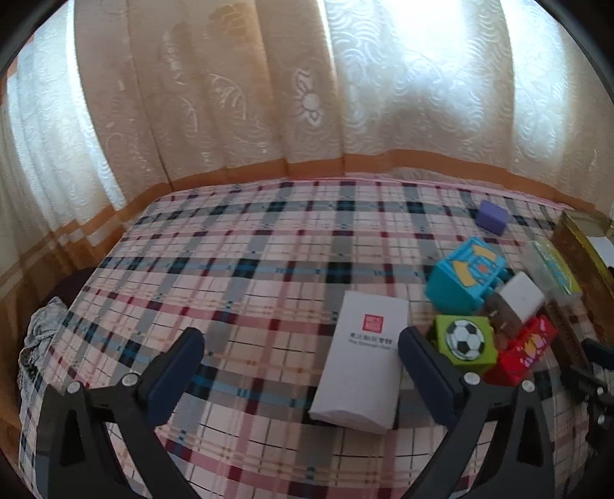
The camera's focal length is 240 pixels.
The depth at point (385, 327) is 120 mm.
The distance between the lens and point (363, 212) is 249 mm.
The depth of point (134, 188) is 358 mm.
Between point (205, 291) and point (224, 224), the one closer to the camera is point (205, 291).
From the lens, point (481, 223) is about 205 mm away.
